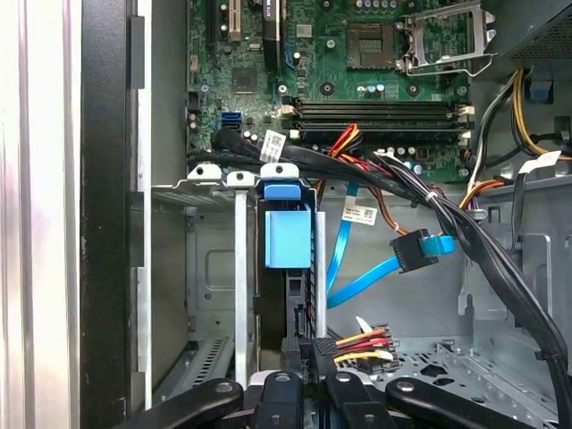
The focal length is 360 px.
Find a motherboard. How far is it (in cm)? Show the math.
Position in the image: (300, 69)
Edges: (188, 91), (468, 91)
Apparent span = 468 − 188 = 280 px
Actual span ≈ 24.4 cm
Depth = focal length × actual span ÷ apparent span = 360 × 24.4 ÷ 280 = 31.4 cm
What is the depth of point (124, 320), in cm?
14.5
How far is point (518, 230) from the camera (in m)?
0.234
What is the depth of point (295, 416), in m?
0.087
